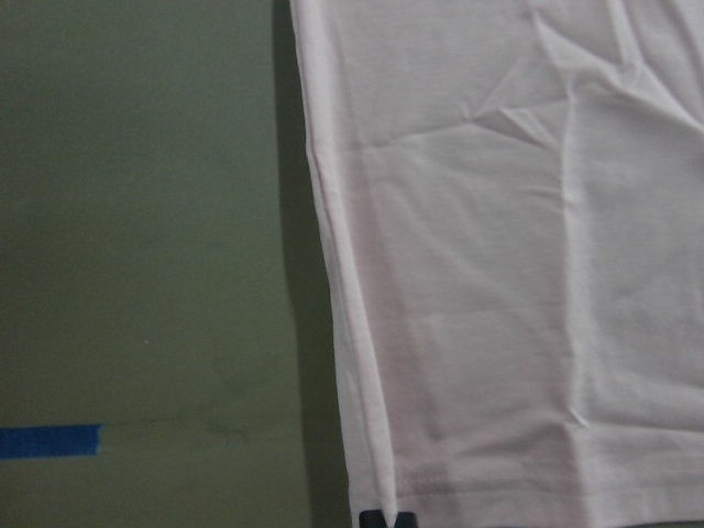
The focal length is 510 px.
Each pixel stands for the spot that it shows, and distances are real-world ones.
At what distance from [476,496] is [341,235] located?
10.5cm

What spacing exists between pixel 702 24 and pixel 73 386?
0.873ft

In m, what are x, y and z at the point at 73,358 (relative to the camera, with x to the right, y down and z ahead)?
(-0.092, 0.030, 0.168)

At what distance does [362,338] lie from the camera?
0.17m

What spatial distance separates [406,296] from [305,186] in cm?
5.3

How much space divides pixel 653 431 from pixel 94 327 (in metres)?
0.20

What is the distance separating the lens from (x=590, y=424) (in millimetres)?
188

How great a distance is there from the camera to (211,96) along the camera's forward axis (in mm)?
177

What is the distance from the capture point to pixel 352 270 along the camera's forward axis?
0.586ft

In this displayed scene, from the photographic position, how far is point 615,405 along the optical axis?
0.621 ft

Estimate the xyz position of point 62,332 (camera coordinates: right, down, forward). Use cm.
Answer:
(-9.5, 2.2, 16.8)

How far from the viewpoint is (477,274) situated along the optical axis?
0.18 metres

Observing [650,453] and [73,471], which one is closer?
[73,471]

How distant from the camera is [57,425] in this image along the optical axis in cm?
16.6

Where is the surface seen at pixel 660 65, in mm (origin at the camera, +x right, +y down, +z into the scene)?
(118, -77, 195)

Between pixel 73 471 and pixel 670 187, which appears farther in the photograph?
pixel 670 187

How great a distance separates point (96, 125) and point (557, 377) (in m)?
0.18

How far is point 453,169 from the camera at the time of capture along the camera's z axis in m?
0.18

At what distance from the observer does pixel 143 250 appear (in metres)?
0.17

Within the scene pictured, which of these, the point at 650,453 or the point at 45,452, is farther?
the point at 650,453

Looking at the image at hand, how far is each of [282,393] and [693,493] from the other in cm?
15.9
